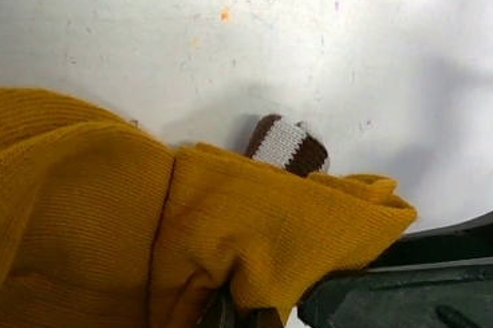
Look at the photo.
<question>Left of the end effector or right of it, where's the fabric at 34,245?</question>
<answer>left</answer>
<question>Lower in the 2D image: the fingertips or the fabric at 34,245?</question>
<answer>the fingertips</answer>
